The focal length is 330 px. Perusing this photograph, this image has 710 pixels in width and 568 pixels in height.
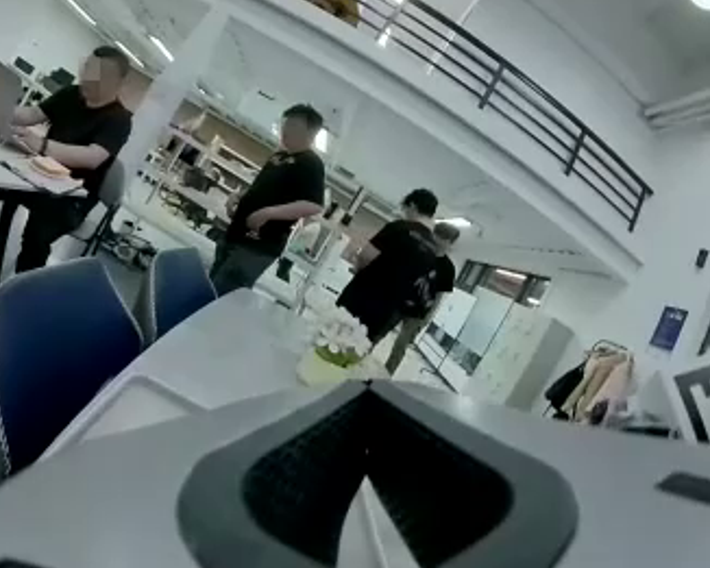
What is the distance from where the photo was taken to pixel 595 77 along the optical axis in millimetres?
3066

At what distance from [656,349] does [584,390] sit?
873mm

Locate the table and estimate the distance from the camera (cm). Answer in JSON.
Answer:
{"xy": [212, 338], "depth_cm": 74.6}

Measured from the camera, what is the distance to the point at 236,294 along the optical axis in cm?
112.0

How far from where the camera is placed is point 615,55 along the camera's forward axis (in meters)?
2.935

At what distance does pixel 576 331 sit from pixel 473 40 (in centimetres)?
365.9

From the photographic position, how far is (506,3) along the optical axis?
2825 mm

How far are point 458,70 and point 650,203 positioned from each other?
302.3cm

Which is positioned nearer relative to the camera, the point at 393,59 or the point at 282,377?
the point at 282,377

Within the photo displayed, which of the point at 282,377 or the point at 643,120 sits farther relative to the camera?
the point at 643,120

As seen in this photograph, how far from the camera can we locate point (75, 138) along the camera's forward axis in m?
1.114

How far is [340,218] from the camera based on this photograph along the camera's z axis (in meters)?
2.882

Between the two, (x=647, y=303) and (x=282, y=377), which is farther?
(x=647, y=303)

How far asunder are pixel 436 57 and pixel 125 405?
3742mm

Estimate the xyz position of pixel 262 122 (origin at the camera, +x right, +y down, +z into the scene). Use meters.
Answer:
(-0.822, -1.384, 2.576)

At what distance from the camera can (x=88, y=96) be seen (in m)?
1.093

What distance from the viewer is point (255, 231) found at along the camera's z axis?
5.350 feet

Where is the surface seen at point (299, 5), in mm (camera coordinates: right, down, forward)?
(-532, -2502, 2304)
